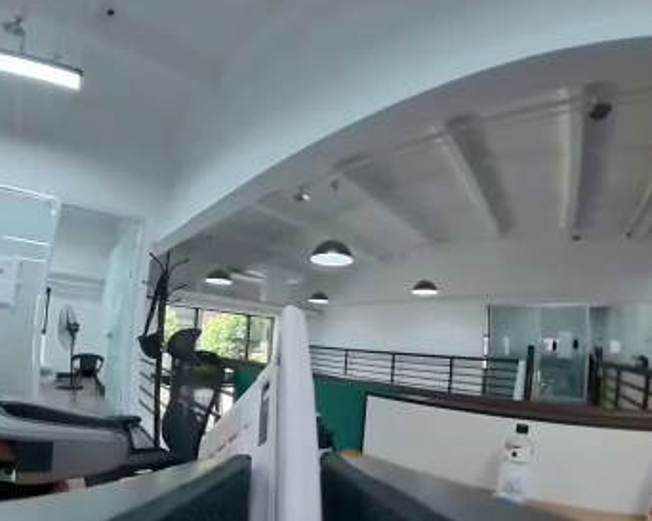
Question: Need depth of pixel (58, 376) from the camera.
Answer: 122.5 in.

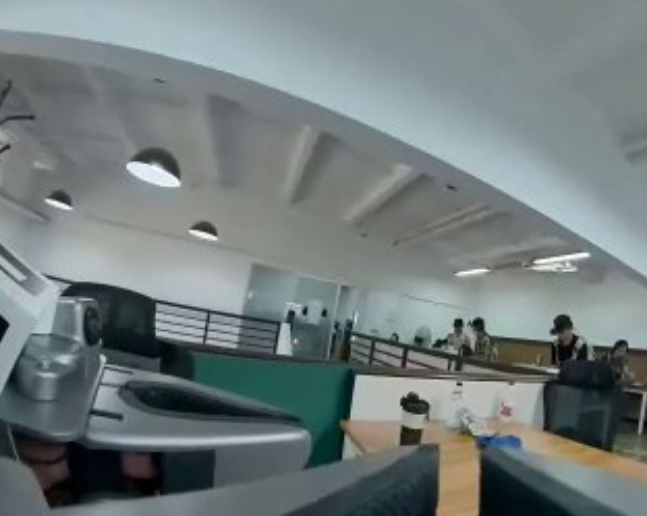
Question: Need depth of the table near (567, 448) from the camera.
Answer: 35.1 in.

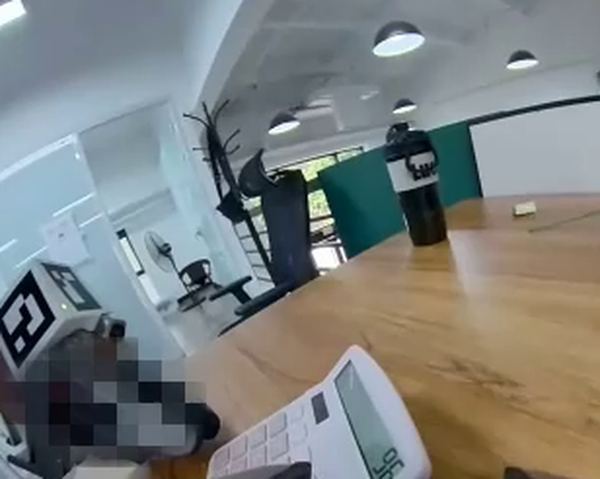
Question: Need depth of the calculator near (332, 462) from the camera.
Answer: 4.8 in.

